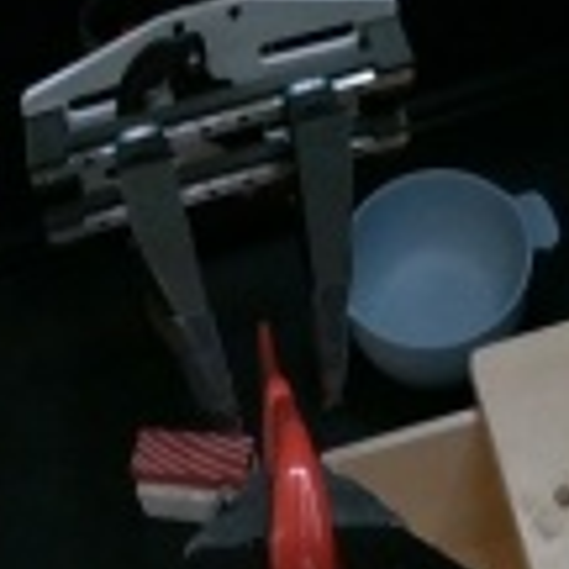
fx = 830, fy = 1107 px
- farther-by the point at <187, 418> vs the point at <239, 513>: 45 cm
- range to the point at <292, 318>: 61 cm
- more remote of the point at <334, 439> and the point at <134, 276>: the point at <134, 276>
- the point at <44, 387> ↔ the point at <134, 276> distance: 10 cm
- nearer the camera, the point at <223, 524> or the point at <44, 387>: the point at <223, 524>
